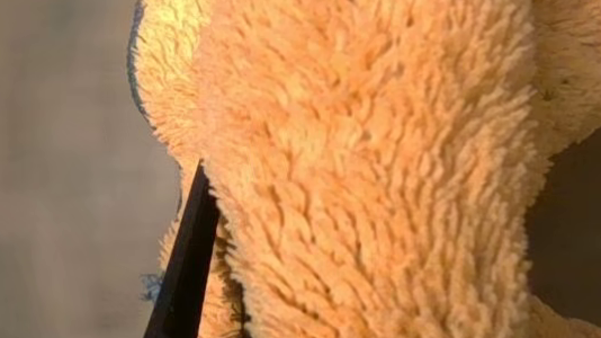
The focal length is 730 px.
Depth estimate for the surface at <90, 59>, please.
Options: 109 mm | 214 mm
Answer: 214 mm
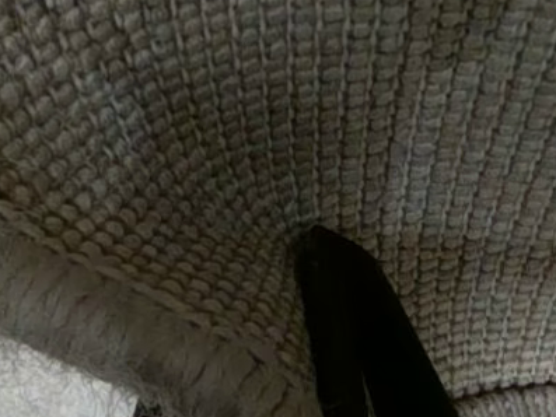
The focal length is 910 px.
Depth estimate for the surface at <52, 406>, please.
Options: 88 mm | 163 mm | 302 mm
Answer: 302 mm
